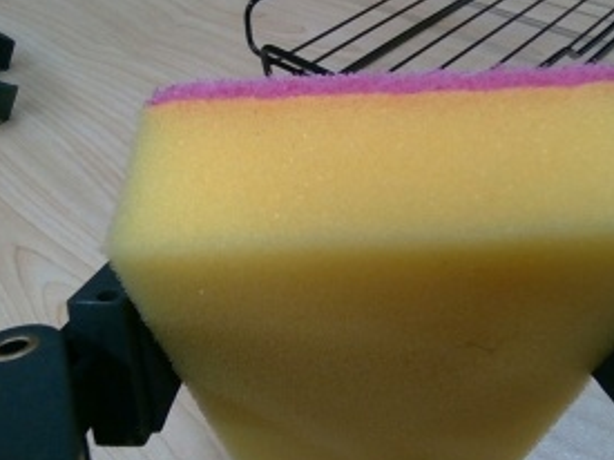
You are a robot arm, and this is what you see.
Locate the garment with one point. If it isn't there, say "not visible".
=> not visible
For this image, determine the depth of the grained wooden table seen at (3, 213). Answer in mm. If it isn't there, say "not visible".
=> 249mm
